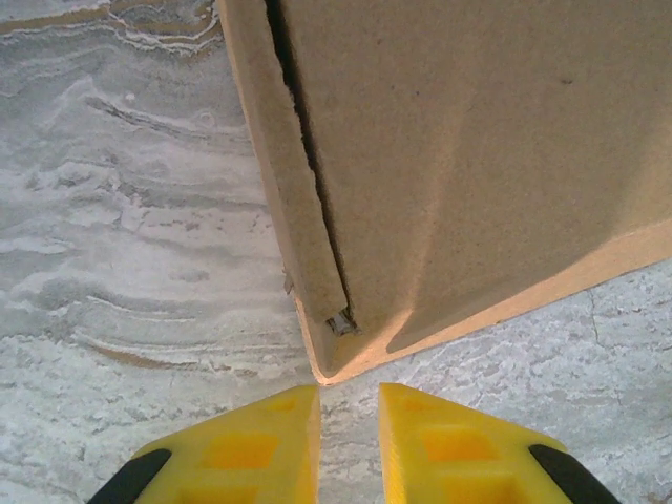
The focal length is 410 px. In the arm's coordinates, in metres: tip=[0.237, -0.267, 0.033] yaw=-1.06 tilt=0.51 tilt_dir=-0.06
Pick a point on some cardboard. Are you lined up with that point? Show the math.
Cardboard: pixel (465, 154)
Spot straight below the gripper: (326, 380)
Error right in the image ≈ 0.021 m
Error up in the image ≈ 0.056 m
Image right, in the arm's axes = (cos(yaw), sin(yaw)) = (cos(-1.06), sin(-1.06)) = (0.489, -0.872)
Image up, in the arm's axes = (-sin(yaw), cos(yaw)) = (0.872, 0.489)
Move = error right × image right + error up × image up = 0.021 × (0.489, -0.872) + 0.056 × (0.872, 0.489) = (0.059, 0.009) m
Target = tip + move = (0.237, -0.267) + (0.059, 0.009) = (0.296, -0.258) m
Distance to move = √(0.059² + 0.009²) = 0.060 m
Lined up (within 0.02 m)? 0.060 ≥ 0.02, so no
